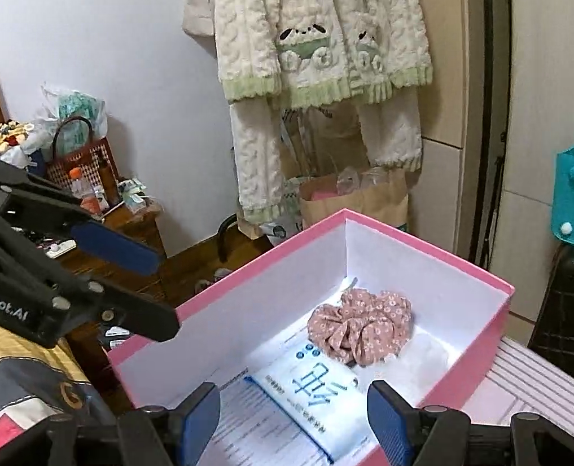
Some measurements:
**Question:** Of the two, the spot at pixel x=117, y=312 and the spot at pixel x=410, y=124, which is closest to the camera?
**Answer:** The spot at pixel x=117, y=312.

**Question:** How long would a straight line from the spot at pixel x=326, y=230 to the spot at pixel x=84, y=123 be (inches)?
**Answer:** 38.7 in.

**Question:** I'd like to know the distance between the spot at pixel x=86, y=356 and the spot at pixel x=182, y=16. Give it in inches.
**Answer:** 43.5 in.

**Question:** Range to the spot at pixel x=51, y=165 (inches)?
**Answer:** 42.5 in.

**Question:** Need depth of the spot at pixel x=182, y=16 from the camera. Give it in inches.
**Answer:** 49.2 in.

